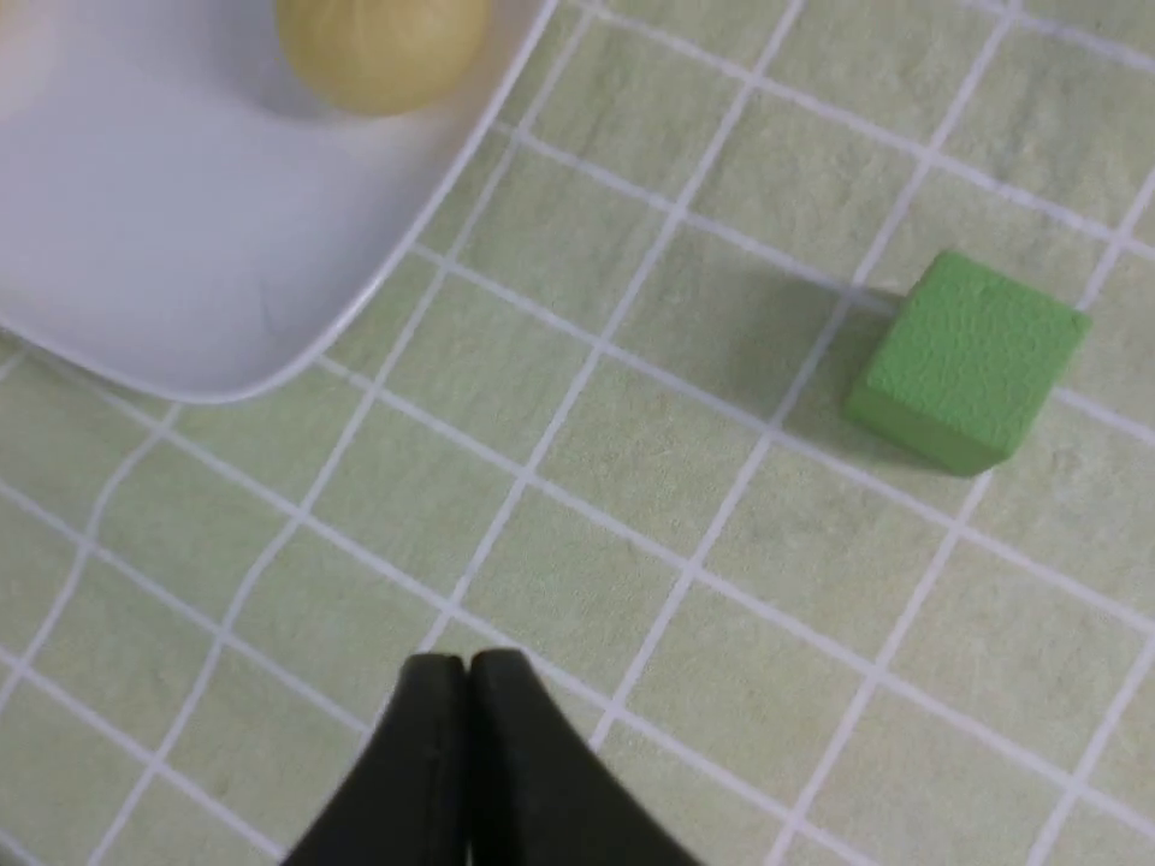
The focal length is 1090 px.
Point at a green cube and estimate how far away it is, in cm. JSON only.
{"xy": [966, 360], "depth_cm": 23.5}
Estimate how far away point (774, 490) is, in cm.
27.4
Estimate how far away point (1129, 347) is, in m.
0.261
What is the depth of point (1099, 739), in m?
0.251
